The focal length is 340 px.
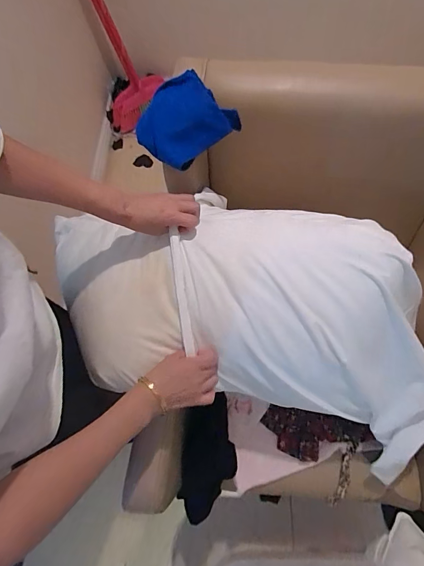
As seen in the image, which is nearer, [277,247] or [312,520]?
[277,247]

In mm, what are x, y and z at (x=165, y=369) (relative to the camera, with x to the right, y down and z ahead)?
(-63, 117, 506)

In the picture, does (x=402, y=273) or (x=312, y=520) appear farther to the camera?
(x=312, y=520)

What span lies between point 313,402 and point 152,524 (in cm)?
90.1

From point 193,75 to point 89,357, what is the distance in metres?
0.48

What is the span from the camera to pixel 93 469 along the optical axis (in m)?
0.41

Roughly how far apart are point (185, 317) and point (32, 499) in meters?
0.26

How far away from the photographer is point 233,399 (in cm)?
75.7

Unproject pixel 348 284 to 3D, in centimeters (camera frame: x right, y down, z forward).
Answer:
(20.2, 0.0, 49.2)

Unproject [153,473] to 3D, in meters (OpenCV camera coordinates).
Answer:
(-0.087, 0.288, 0.575)

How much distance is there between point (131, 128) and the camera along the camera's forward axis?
5.139 feet

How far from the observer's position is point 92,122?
4.925ft

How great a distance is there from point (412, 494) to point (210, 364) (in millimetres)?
548

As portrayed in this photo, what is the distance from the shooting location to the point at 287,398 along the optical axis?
0.57 metres

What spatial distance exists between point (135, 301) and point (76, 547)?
102.5 centimetres

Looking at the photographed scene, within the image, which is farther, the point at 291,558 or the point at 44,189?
the point at 291,558

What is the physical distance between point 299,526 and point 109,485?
0.64 m

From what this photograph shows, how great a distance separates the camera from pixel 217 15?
124.3cm

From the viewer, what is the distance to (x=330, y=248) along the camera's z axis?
0.48 metres

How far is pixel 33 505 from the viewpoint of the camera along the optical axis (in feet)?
1.20

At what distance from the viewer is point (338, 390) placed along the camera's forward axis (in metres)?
0.55

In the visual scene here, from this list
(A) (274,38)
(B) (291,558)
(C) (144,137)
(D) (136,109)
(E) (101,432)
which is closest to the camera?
(E) (101,432)

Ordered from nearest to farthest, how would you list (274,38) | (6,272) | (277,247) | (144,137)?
(6,272)
(277,247)
(144,137)
(274,38)
